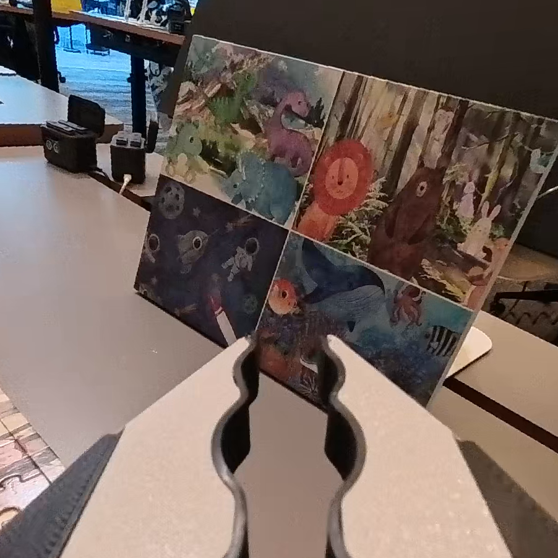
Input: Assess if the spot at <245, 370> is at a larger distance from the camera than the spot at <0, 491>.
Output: no
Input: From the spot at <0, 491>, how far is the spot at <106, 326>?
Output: Estimated: 18.5cm.
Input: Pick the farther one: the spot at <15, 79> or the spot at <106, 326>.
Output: The farther one is the spot at <15, 79>.
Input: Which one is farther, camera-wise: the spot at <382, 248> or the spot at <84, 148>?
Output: It's the spot at <84, 148>.
